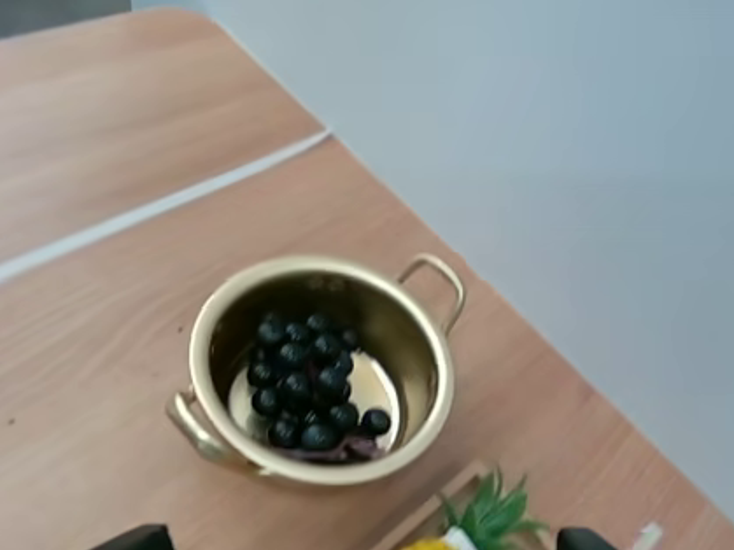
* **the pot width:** 6.4 inches
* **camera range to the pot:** 19.6 inches
